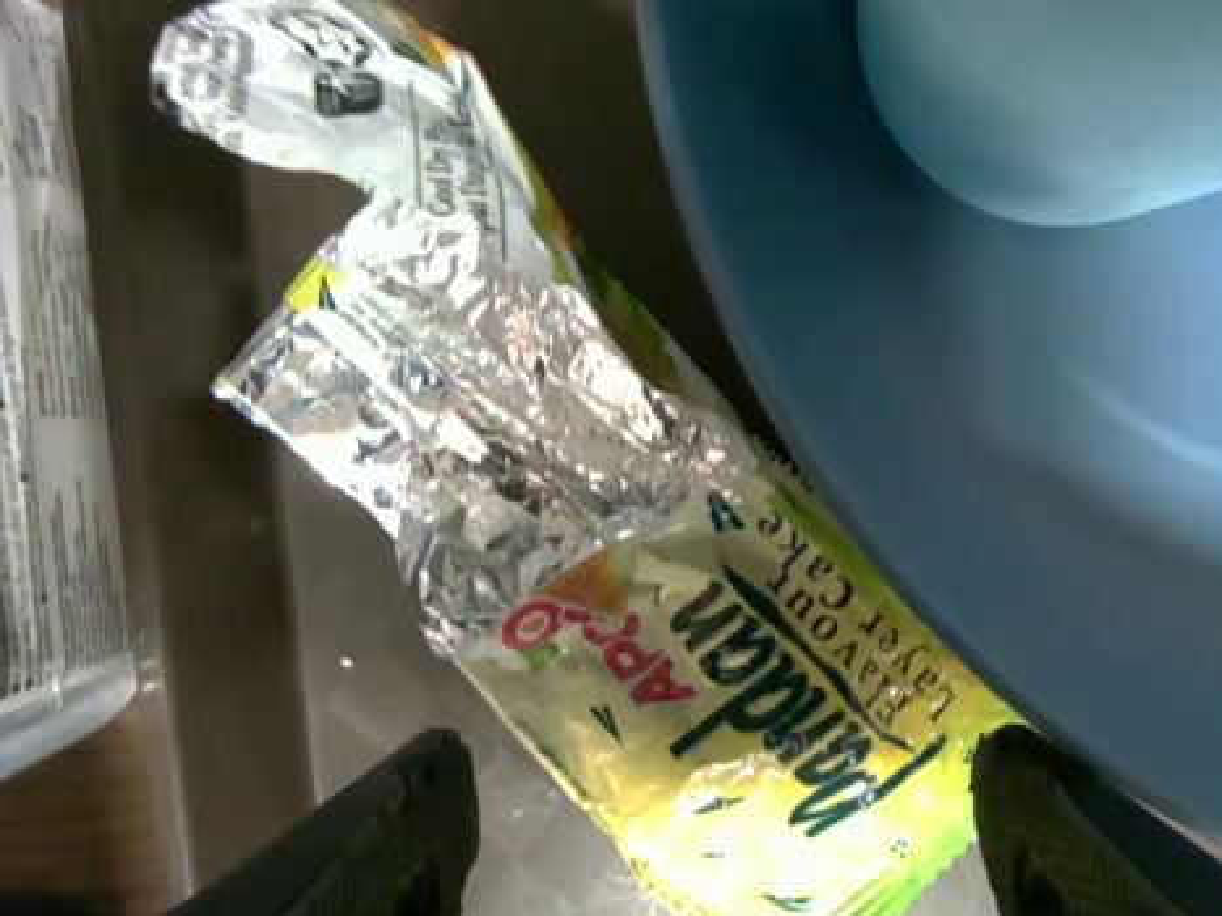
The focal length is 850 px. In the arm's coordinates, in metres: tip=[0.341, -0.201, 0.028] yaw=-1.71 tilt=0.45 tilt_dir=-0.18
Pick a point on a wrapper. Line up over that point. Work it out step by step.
Wrapper: at (663, 613)
Spot straight below the gripper: (708, 721)
Gap right in the picture ≈ -0.006 m
Gap up in the picture ≈ 0.014 m
Picture right, in the arm's axes = (cos(yaw), sin(yaw)) = (cos(-1.71), sin(-1.71)) = (-0.139, -0.990)
Picture up, in the arm's axes = (-sin(yaw), cos(yaw)) = (0.990, -0.139)
Move = gap right * picture right + gap up * picture up = -0.006 * (-0.139, -0.990) + 0.014 * (0.990, -0.139) = (0.015, 0.004) m
Goal = tip + move = (0.341, -0.201) + (0.015, 0.004) = (0.356, -0.197) m
Length of the move = sqrt(0.015^2 + 0.004^2) = 0.016 m
Lined up already (within 0.02 m)? 0.016 < 0.02, so yes
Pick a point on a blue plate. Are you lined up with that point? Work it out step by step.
Blue plate: at (1168, 427)
Spot straight below the gripper: (708, 721)
Gap right in the picture ≈ 0.067 m
Gap up in the picture ≈ 0.041 m
Picture right, in the arm's axes = (cos(yaw), sin(yaw)) = (cos(-1.71), sin(-1.71)) = (-0.139, -0.990)
Picture up, in the arm's axes = (-sin(yaw), cos(yaw)) = (0.990, -0.139)
Move = gap right * picture right + gap up * picture up = 0.067 * (-0.139, -0.990) + 0.041 * (0.990, -0.139) = (0.031, -0.072) m
Goal = tip + move = (0.341, -0.201) + (0.031, -0.072) = (0.372, -0.273) m
Length of the move = sqrt(0.031^2 + (-0.072)^2) = 0.078 m
Lined up (within 0.02 m)? 0.078 >= 0.02, so no
